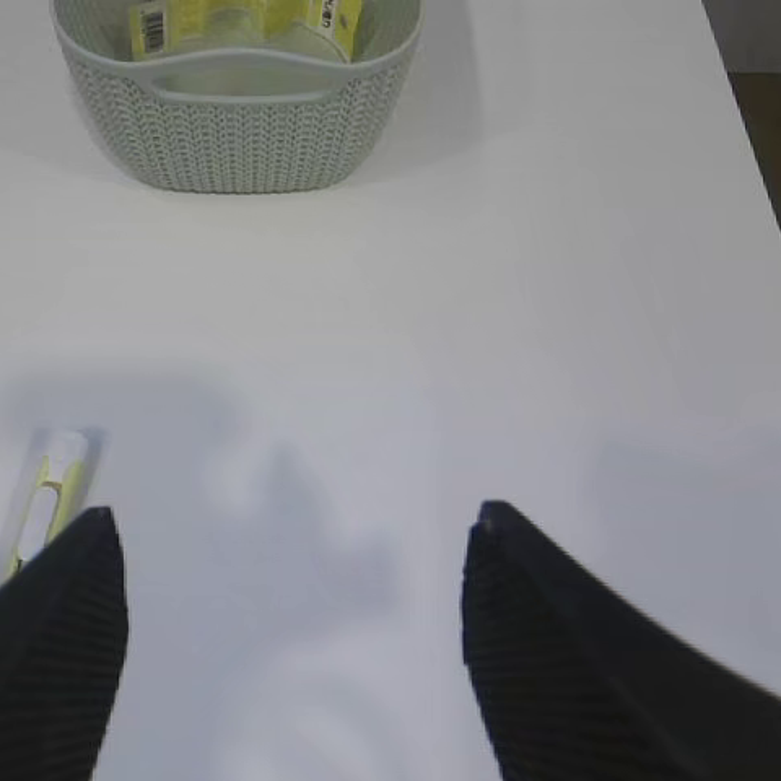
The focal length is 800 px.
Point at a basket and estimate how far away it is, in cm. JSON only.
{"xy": [183, 137], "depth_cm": 33.6}
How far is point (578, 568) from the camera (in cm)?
9.6
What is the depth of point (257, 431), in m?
0.332
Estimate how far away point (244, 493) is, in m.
0.320
